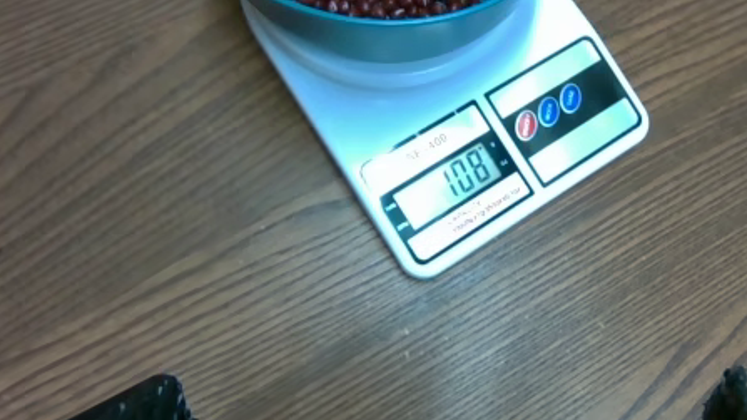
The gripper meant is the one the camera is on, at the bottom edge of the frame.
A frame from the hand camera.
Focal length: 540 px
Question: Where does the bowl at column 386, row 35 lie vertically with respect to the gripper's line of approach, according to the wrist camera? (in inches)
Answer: 1.7in up.

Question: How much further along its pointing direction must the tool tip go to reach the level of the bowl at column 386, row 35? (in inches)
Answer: Approx. 5.5in.

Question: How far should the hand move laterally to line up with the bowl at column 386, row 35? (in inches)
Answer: 1.0in left.

